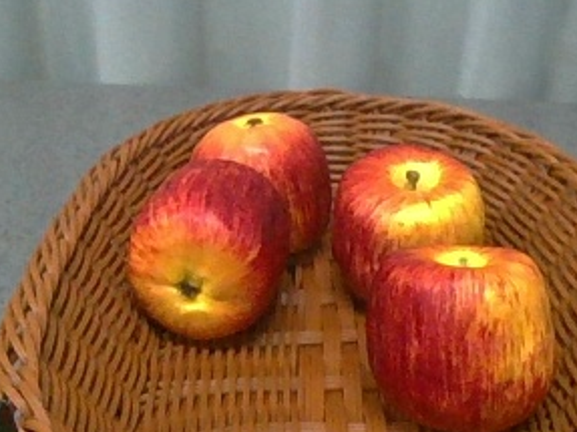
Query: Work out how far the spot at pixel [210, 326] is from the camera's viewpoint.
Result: I'd estimate 325 mm.
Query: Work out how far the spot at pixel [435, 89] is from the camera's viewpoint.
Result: I'd estimate 694 mm.
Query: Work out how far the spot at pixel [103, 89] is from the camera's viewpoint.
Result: I'd estimate 669 mm.
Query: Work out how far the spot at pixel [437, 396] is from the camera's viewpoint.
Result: I'd estimate 268 mm.
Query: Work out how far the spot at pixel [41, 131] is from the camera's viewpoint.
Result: I'd estimate 577 mm.
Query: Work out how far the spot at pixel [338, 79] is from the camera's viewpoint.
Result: I'd estimate 684 mm.
